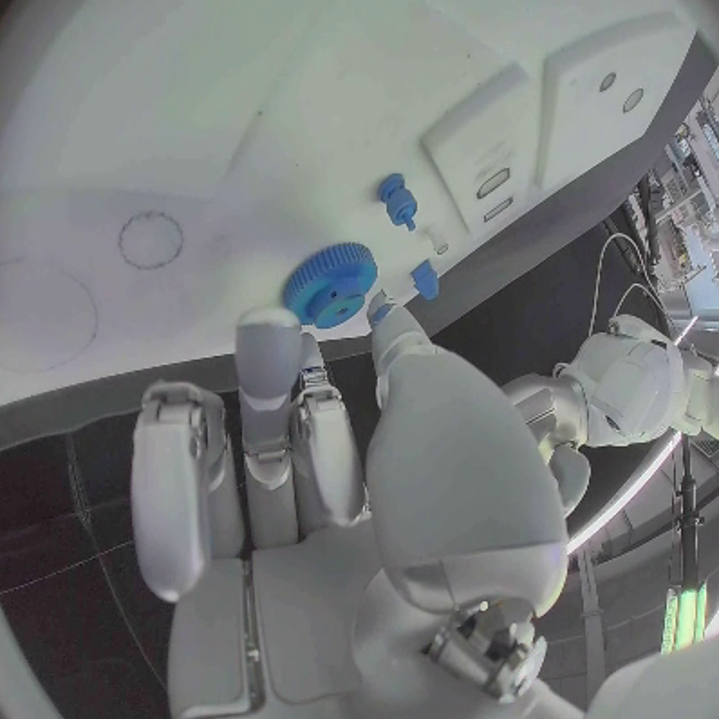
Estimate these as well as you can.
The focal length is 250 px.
Find a gear and give the pixel. If it isn't there, say "missing". x=329, y=282
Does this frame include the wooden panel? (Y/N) N
